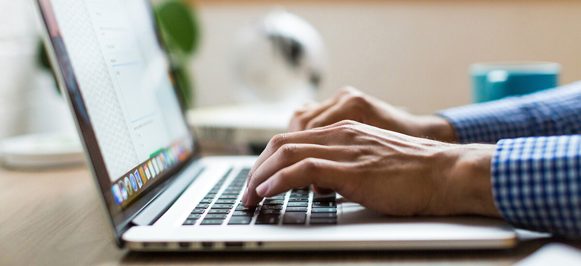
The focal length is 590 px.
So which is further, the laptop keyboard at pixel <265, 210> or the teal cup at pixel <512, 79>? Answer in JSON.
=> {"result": "teal cup"}
